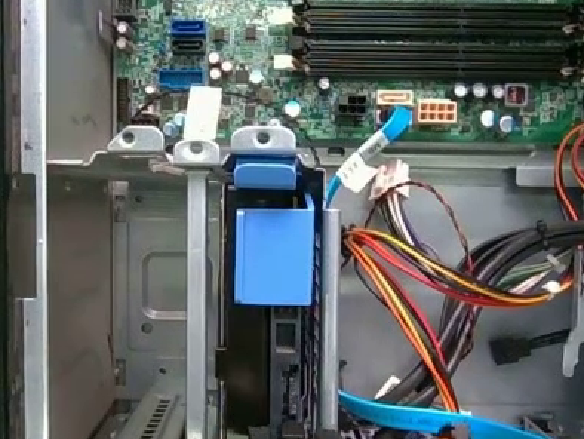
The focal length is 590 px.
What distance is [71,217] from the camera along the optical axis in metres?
0.241

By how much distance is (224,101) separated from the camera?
296 millimetres

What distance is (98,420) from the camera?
0.265 m

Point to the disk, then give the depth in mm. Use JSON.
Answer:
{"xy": [273, 255], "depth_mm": 159}

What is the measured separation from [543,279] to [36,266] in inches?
8.49

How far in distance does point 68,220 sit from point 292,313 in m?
0.120

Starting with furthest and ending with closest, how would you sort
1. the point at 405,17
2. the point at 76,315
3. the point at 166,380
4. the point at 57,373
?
the point at 166,380, the point at 405,17, the point at 76,315, the point at 57,373

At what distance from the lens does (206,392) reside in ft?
0.539

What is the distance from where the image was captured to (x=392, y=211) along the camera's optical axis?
0.961 ft

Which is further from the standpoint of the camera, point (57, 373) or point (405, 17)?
point (405, 17)

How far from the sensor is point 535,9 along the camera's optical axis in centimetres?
29.6

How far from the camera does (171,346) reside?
0.314m

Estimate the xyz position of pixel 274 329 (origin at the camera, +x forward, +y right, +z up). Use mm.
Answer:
(164, -5, -31)

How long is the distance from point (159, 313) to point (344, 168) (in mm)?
134

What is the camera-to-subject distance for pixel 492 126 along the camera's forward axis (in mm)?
302

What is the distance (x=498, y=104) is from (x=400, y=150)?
0.173 feet

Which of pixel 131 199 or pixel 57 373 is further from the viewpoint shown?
pixel 131 199

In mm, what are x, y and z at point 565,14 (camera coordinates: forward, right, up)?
(295, 134, 100)
